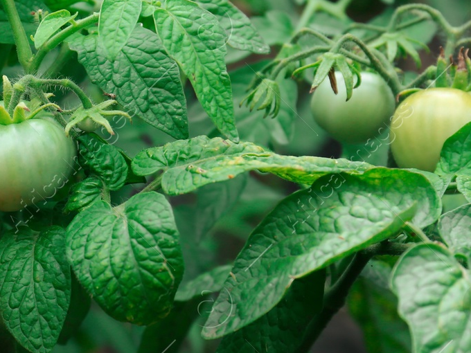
the tomato calyx @ 43,103 distance from pixel 5,136 (cm): 4
the small green tomato @ 13,160 distance from the green leaf @ 229,163 (cm): 9
pixel 297,334 distance from the green unripe tomato @ 434,123 (cm): 13
pixel 413,137 distance from pixel 68,134 (cm): 18
